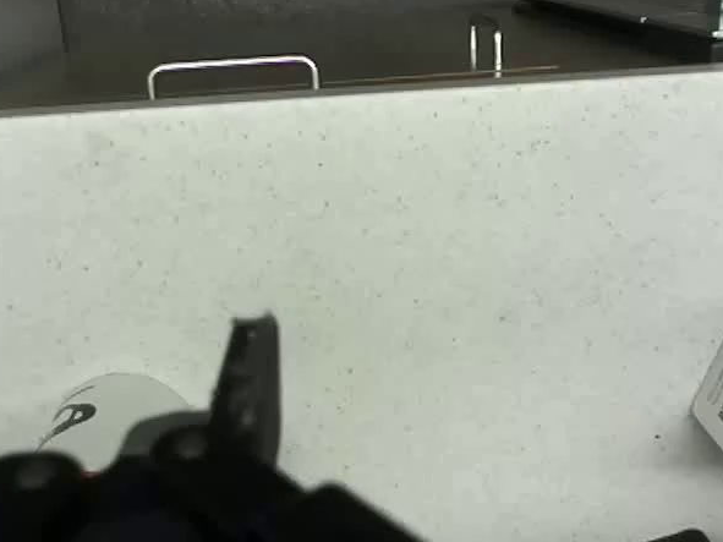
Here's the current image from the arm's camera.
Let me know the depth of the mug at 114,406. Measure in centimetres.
About 45.8 centimetres
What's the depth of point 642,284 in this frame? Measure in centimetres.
About 49.2 centimetres
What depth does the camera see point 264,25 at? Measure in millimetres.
About 1268 millimetres
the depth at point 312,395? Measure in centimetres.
About 50.2 centimetres
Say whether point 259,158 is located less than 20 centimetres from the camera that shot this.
Nope
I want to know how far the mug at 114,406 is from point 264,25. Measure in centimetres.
About 91.3 centimetres
